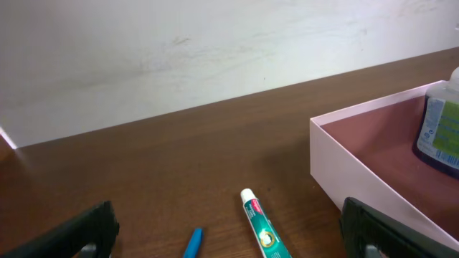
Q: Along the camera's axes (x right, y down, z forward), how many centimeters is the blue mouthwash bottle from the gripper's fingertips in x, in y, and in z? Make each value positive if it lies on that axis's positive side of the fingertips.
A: [25.4, -1.3, 18.8]
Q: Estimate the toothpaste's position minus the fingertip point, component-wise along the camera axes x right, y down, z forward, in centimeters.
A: [4.0, 7.9, 14.8]
